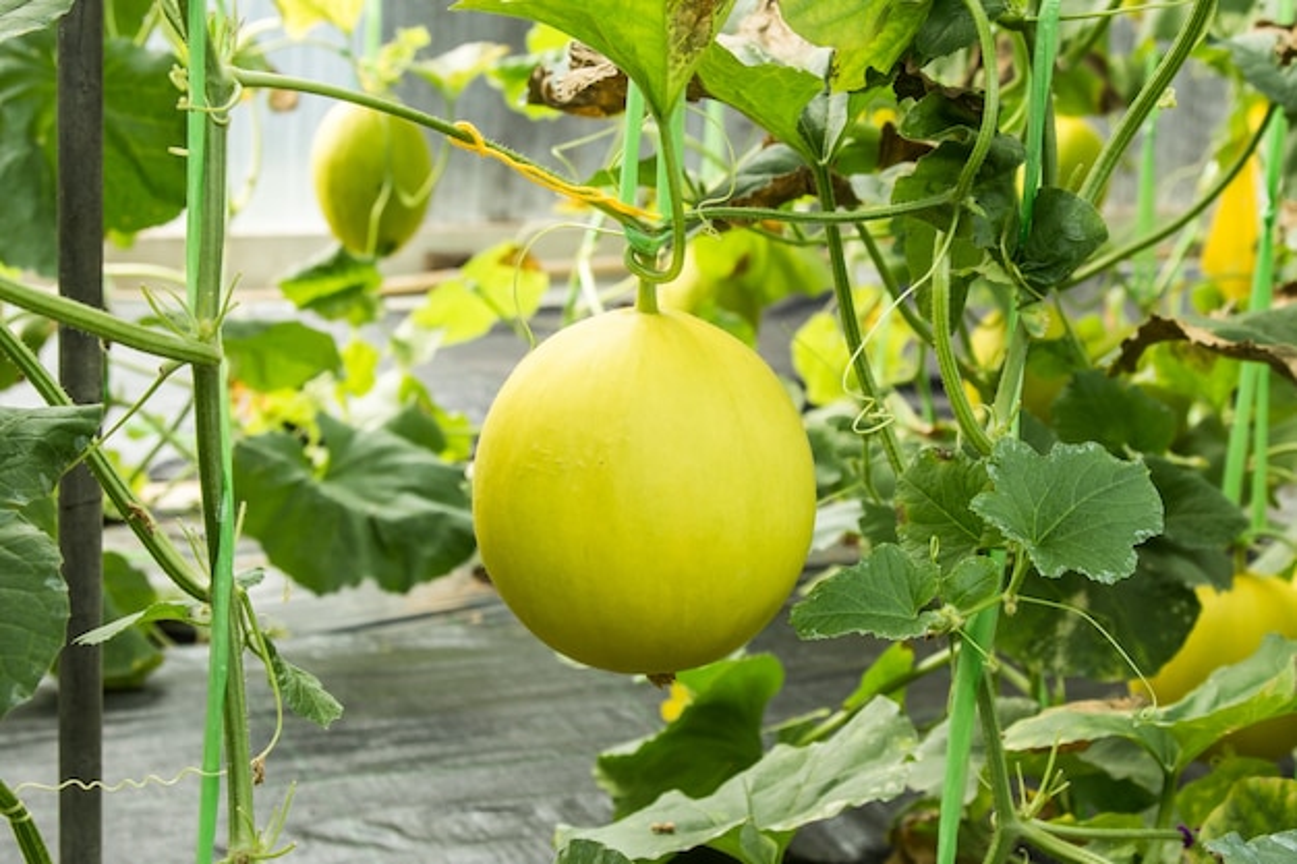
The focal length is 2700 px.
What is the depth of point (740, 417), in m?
1.041
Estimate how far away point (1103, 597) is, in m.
1.356
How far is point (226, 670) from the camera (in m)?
1.021
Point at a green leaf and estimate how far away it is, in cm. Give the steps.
Pixel: (353, 508)
Opposite edges: (235, 483), (471, 533)
Size in pixels = √((471 − 235)² + (533 − 483)²) = 241 px
Real size ≈ 16.0 cm
Distance = focal length × real size / size in pixels = 2700 × 16.0 / 241 = 179.3 cm
